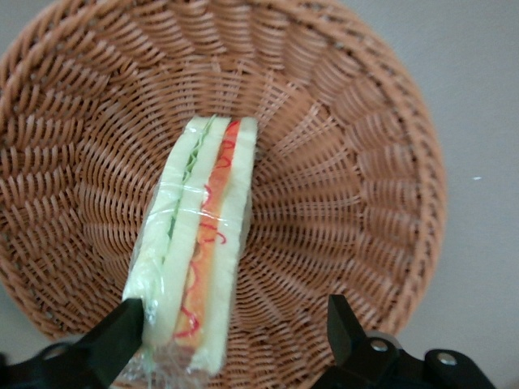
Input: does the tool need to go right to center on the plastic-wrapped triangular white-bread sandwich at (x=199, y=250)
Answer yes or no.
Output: no
